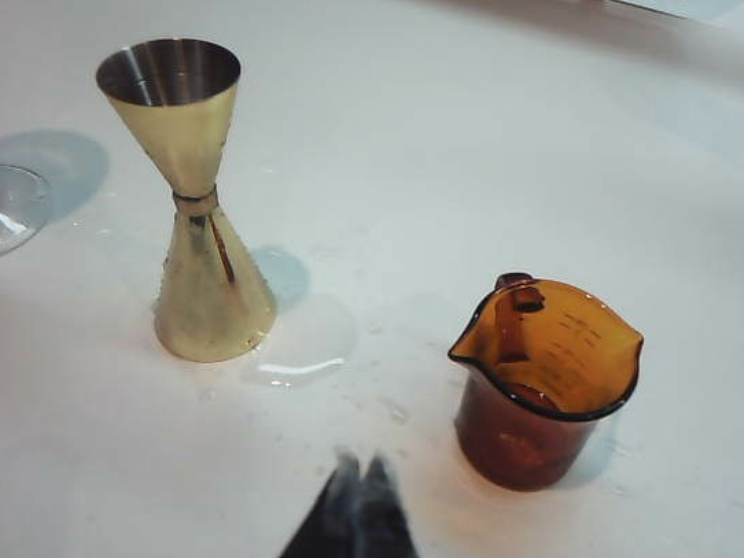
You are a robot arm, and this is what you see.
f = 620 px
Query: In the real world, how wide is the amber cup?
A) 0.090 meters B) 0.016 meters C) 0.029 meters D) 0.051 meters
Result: D)
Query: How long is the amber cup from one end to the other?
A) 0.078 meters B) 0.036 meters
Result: A)
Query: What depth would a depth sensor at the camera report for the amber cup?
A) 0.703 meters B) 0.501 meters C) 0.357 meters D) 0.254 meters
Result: D)
